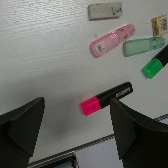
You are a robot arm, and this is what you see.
Taking its longest dimension, the pink marker at (112, 40) measures about 9 centimetres.
From the lens, the green marker at (143, 46) is about 24 centimetres away.
